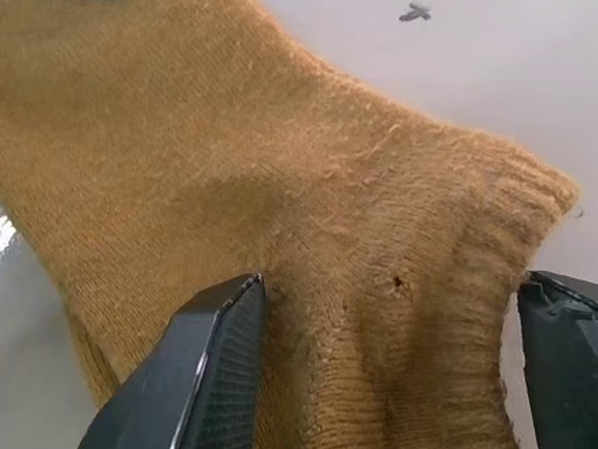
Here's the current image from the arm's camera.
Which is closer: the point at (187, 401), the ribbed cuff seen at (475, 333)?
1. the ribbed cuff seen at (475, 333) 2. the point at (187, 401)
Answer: 2
